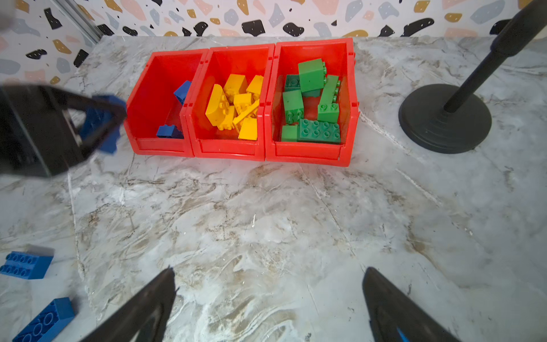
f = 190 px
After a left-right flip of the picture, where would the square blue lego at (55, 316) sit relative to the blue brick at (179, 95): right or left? right
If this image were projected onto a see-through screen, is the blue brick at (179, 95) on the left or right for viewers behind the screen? right
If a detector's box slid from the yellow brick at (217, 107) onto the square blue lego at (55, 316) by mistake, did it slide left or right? left
